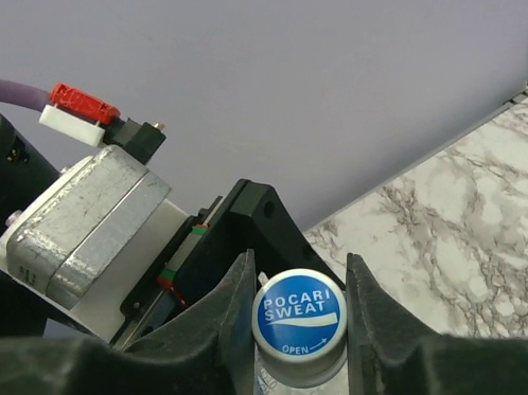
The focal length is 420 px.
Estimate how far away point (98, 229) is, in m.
0.12
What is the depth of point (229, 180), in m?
0.64
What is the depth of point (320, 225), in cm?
73.8
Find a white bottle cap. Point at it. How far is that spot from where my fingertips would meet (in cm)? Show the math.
Where the fingertips would meet: at (308, 264), depth ~ 14.9 cm
White bottle cap: at (298, 307), depth ~ 11.8 cm
Ahead = object depth - fingertip depth = 11.8 - 14.9 = -3.1 cm
Right of the fingertips ~ -0.2 cm
Down from the fingertips ~ 0.8 cm
Straight-line distance = sqrt(ahead**2 + right**2 + down**2) = sqrt((-3.1)**2 + (-0.2)**2 + 0.8**2) = 3.2 cm
